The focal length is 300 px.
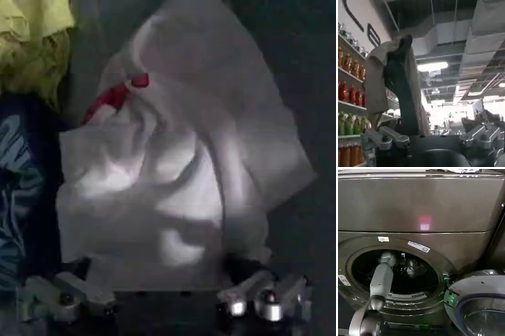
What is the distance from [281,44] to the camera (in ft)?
0.84

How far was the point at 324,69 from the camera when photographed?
24.1 centimetres

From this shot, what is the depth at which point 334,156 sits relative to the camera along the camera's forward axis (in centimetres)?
23.6

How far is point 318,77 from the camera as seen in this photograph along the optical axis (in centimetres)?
24.3

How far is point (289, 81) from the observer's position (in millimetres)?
251

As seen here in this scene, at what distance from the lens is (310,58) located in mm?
246

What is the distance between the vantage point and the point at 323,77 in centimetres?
24.2

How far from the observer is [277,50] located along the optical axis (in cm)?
25.6

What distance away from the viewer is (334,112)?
23.7 cm
